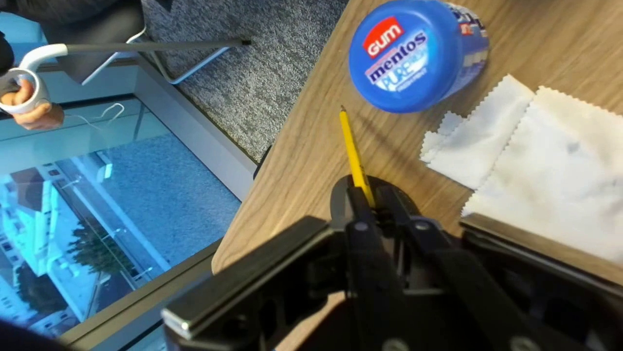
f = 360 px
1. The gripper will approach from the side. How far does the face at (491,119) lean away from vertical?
84°
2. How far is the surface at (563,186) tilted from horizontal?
5°
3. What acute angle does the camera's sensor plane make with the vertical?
52°
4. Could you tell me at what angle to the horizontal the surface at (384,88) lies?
3°
